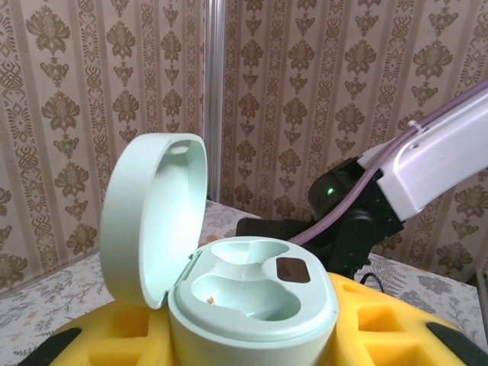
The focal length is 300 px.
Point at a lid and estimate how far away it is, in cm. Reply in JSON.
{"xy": [155, 242], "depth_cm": 8.3}
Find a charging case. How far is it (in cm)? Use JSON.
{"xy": [249, 300], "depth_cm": 7.3}
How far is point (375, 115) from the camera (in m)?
0.673
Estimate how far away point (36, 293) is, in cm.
51.3
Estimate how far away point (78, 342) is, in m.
0.060
